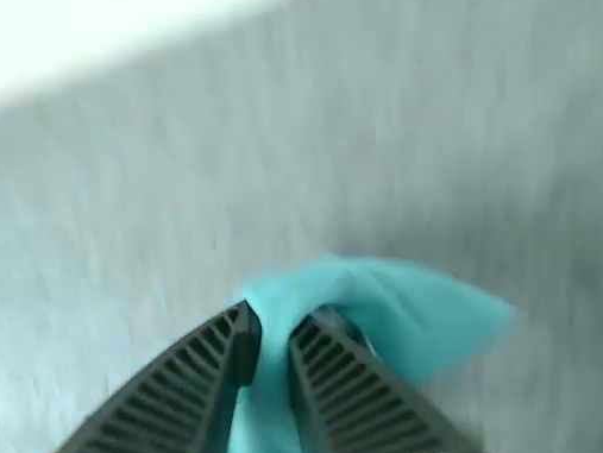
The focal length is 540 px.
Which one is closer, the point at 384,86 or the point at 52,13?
the point at 384,86

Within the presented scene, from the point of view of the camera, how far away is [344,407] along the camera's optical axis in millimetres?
93

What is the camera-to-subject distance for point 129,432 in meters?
0.086

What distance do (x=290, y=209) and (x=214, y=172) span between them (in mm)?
69

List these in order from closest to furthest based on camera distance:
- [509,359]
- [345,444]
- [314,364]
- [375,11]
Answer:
[345,444], [314,364], [509,359], [375,11]

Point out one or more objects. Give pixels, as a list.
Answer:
- teal shirt (407, 316)

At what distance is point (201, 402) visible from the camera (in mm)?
95

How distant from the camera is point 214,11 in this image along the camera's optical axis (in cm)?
44.6

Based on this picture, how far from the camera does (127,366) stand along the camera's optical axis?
0.359m

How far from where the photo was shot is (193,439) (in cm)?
8.6

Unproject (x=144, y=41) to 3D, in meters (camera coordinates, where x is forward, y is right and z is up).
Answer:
(0.462, -0.135, 0.160)

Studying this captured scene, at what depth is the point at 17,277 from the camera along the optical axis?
42.1cm

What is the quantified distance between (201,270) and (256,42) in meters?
0.181

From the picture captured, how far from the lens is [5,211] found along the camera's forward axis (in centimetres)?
45.1

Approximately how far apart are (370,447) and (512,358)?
0.223 meters

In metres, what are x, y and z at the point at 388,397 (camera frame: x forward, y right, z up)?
(0.094, 0.015, -0.030)

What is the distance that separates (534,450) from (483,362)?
0.151ft

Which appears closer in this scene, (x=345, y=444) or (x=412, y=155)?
(x=345, y=444)
